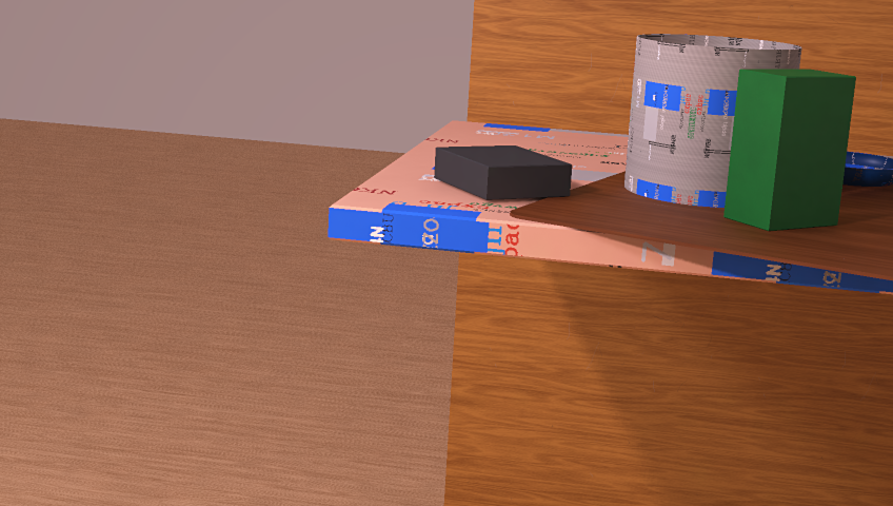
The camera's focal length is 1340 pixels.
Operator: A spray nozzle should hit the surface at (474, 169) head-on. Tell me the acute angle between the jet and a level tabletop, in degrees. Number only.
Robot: 1
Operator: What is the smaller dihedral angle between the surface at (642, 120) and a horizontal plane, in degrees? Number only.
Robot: 90
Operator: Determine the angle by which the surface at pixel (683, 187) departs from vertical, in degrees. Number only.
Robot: 1
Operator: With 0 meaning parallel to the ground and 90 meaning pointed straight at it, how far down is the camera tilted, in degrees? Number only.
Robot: 13
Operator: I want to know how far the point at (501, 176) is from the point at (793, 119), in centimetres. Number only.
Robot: 22.7
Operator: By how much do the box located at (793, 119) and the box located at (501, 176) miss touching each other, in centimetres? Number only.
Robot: 12.7
